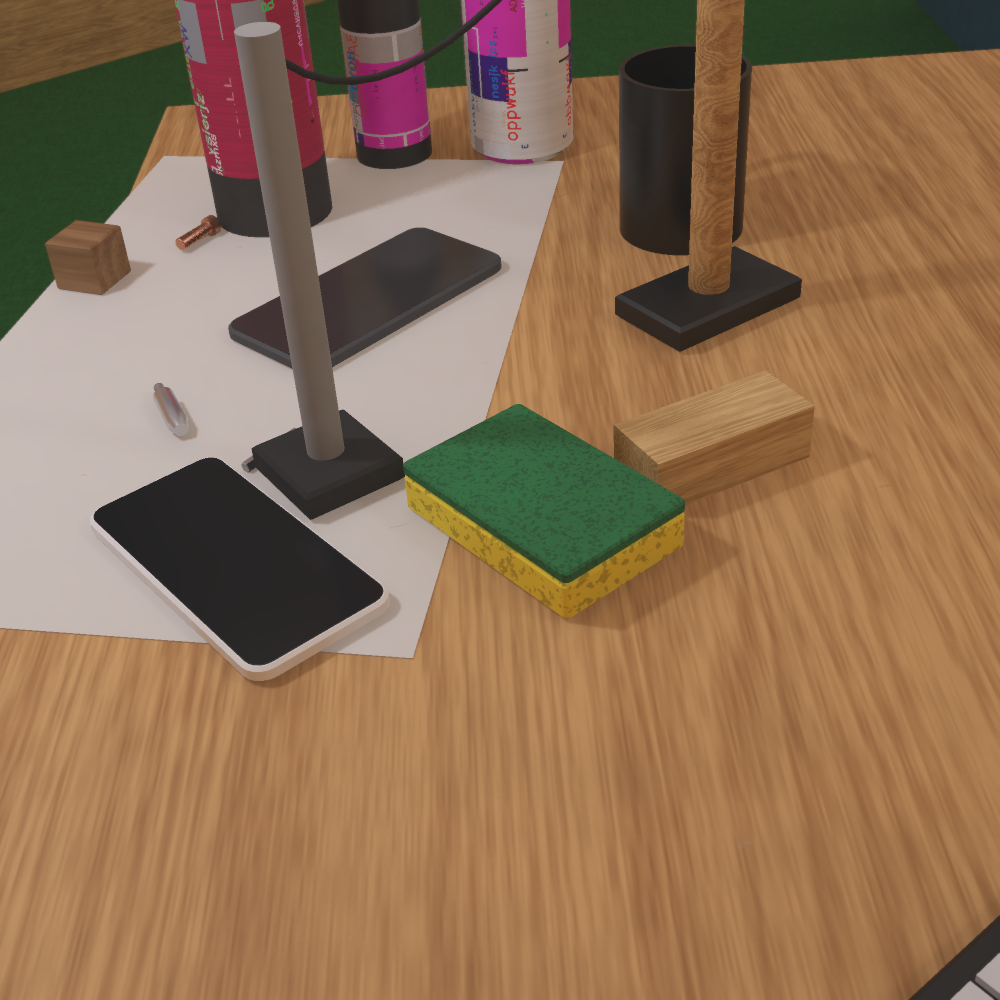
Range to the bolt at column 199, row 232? 855 mm
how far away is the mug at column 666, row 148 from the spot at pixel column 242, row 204 270 mm
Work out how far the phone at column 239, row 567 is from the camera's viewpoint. 584 mm
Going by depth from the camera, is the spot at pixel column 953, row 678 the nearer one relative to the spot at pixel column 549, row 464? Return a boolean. true
